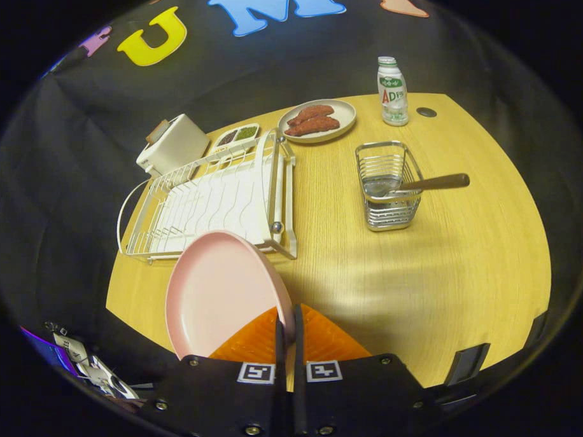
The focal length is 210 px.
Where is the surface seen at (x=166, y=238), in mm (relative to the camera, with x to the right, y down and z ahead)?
(-299, 53, 434)

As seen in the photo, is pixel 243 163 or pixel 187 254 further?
pixel 243 163

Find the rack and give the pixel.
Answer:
(215, 201)

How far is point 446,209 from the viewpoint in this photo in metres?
0.259

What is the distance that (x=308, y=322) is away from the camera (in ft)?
0.361

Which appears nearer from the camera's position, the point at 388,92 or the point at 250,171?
the point at 388,92

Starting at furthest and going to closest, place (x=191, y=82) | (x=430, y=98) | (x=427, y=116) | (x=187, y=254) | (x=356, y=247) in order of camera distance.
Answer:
(x=191, y=82), (x=430, y=98), (x=427, y=116), (x=356, y=247), (x=187, y=254)

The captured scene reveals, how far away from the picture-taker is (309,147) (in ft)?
1.485

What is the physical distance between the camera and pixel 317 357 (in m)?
0.075

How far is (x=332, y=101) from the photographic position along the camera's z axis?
486mm

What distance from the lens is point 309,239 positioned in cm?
31.7

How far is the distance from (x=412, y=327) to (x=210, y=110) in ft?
2.925

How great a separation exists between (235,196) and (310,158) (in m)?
0.183

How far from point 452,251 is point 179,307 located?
1.223 feet

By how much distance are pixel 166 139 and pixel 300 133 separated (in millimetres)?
369

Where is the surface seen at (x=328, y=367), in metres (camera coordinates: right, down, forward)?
(0.015, 0.068, 0.062)

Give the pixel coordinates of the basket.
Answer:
[387, 189]

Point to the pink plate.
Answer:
(218, 290)

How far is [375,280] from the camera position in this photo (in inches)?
9.54

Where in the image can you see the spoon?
(426,183)

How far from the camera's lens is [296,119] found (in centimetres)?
49.5
